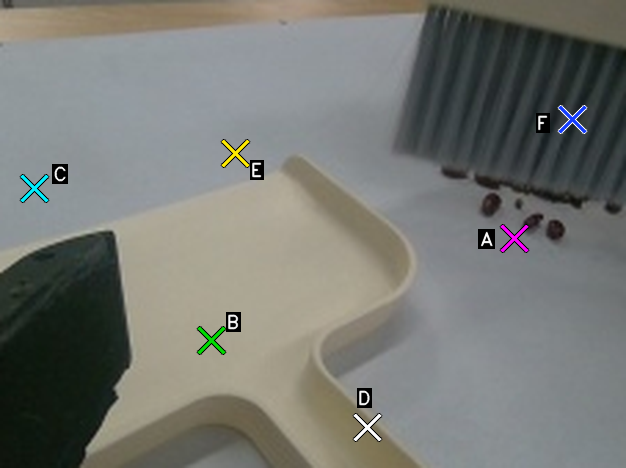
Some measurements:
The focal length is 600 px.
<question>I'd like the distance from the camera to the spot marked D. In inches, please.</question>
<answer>7.0 inches</answer>
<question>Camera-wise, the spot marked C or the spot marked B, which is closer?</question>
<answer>the spot marked B</answer>
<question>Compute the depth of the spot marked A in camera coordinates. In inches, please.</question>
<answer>11.5 inches</answer>
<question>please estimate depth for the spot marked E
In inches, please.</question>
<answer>12.2 inches</answer>
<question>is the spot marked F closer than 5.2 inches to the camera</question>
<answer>no</answer>
